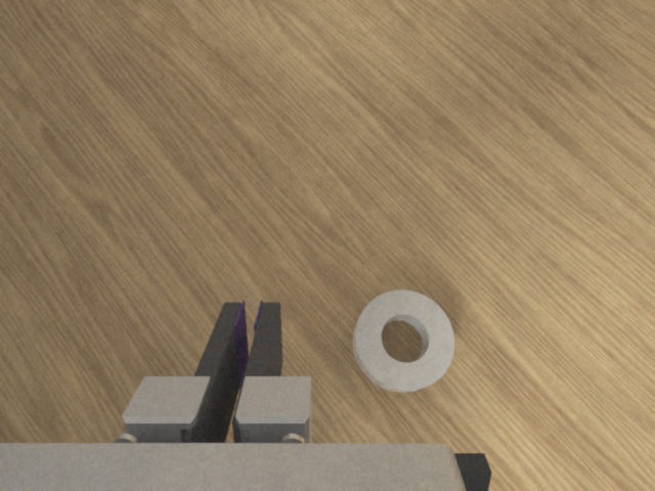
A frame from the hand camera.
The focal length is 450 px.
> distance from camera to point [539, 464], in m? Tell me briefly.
Relative to the camera, point [539, 464] sits at a depth of 0.294 metres.
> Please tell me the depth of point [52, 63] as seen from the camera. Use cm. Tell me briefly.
The z-distance from the camera to point [52, 63] is 39.2 centimetres.
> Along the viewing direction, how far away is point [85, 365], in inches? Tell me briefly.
Point [85, 365] lies at roughly 11.9 inches from the camera.
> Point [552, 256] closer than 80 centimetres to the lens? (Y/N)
Y.
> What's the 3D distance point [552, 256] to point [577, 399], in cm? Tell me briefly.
distance from point [552, 256] to point [577, 399] is roughly 10.4 centimetres
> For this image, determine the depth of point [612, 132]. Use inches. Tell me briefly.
From where the picture was taken, point [612, 132] is about 15.6 inches away.
